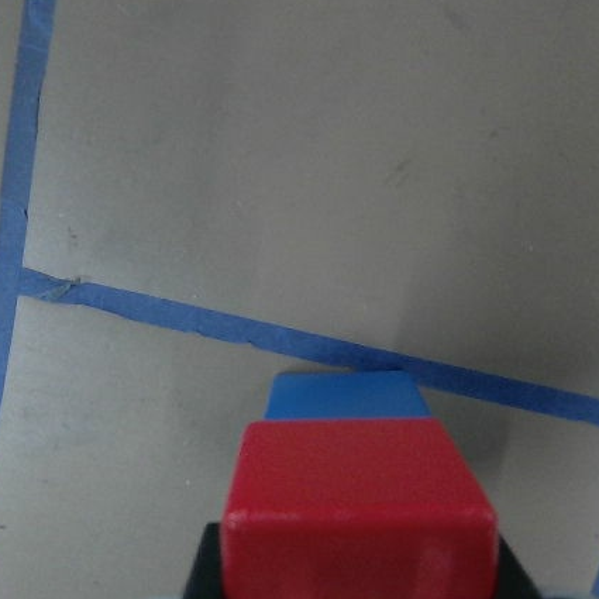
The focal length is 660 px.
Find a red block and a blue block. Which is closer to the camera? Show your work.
Red block: at (360, 541), depth ~ 11.8 cm
Blue block: at (347, 389), depth ~ 20.9 cm
Compare the depths: 11.8 < 20.9
Answer: red block
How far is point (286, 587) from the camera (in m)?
0.12
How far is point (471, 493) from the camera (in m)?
0.12
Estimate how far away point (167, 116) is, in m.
0.21
